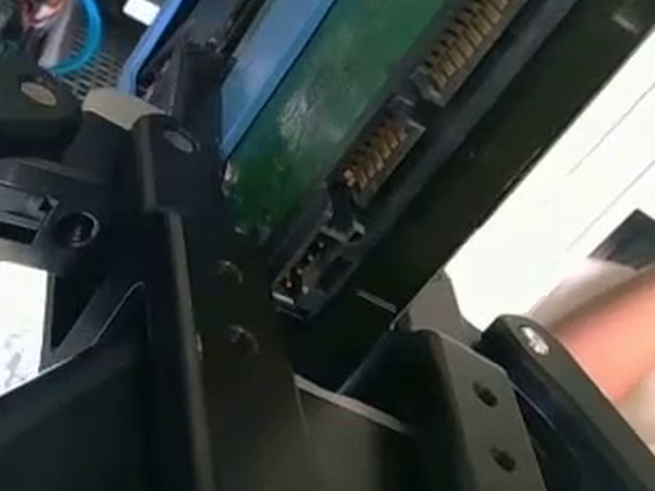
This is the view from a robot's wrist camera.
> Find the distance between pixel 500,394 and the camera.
Approximately 10.3 cm.
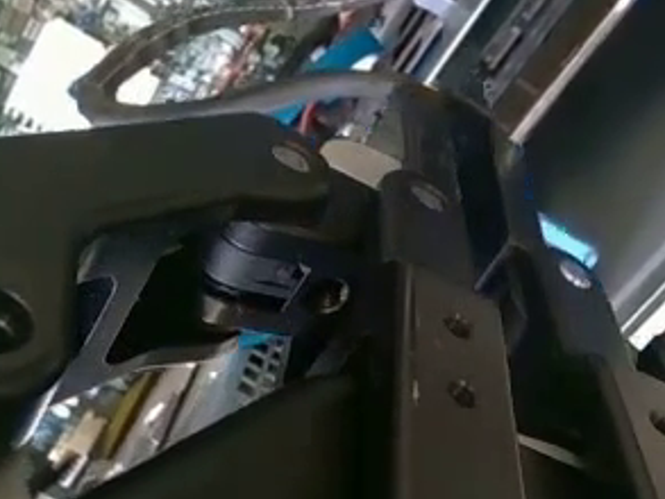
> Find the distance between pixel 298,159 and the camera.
Approximately 11.3 cm.
